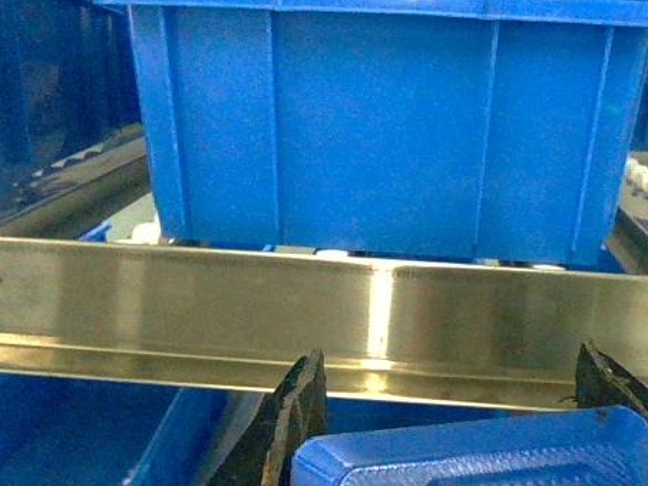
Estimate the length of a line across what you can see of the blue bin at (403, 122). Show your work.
True size ~ 30.6 cm
Edges: (144, 112), (630, 132)
Size in the image = sqrt((630 - 144)**2 + (132 - 112)**2) = 486 px
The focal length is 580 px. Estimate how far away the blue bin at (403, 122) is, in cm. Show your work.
Depth = focal length * true size / size in the image = 580 * 30.6 / 486 = 36.5 cm
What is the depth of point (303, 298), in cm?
33.5
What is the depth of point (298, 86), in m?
0.360
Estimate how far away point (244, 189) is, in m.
0.388
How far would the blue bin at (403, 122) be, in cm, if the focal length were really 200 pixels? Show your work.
Depth = focal length * true size / size in the image = 200 * 30.6 / 486 = 12.6 cm
